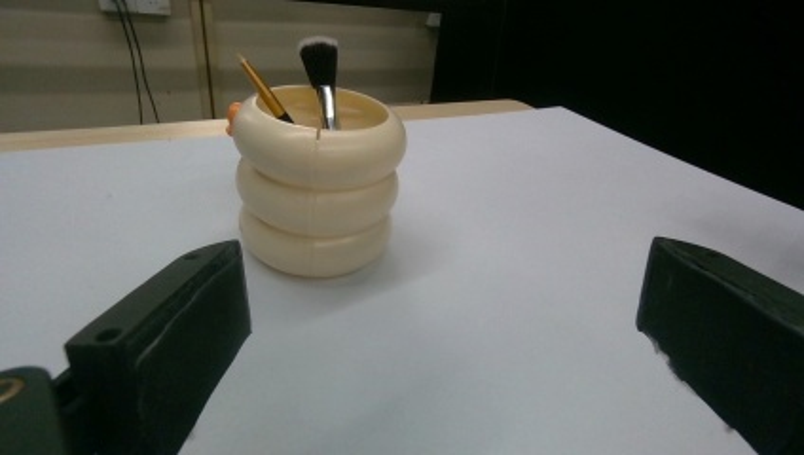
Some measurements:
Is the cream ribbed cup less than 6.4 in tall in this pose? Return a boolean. true
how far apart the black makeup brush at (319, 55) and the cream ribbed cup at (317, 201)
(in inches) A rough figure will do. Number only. 4
